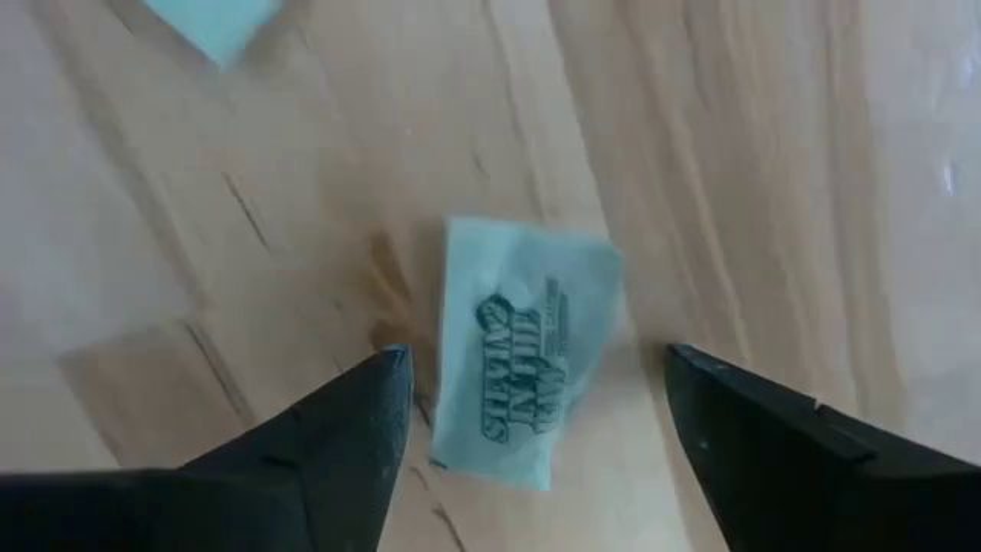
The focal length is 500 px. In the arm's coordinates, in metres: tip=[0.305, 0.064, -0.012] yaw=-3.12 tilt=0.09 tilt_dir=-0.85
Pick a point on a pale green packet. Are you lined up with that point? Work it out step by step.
Pale green packet: pixel (521, 351)
Where the gripper would land: (546, 361)
Error right in the picture: about -0.006 m
Error up in the picture: about 0.006 m
Picture right, in the arm's axes = (cos(yaw), sin(yaw)) = (cos(-3.12), sin(-3.12)) = (-1.000, -0.022)
Picture up, in the arm's axes = (-sin(yaw), cos(yaw)) = (0.022, -1.000)
Move = error right * picture right + error up * picture up = -0.006 * (-1.000, -0.022) + 0.006 * (0.022, -1.000) = (0.006, -0.006) m
New position = tip + move = (0.305, 0.064) + (0.006, -0.006) = (0.311, 0.058) m
Distance to move = sqrt(0.006^2 + (-0.006)^2) = 0.008 m
Lined up (within 0.02 m)? 0.008 < 0.02, so yes
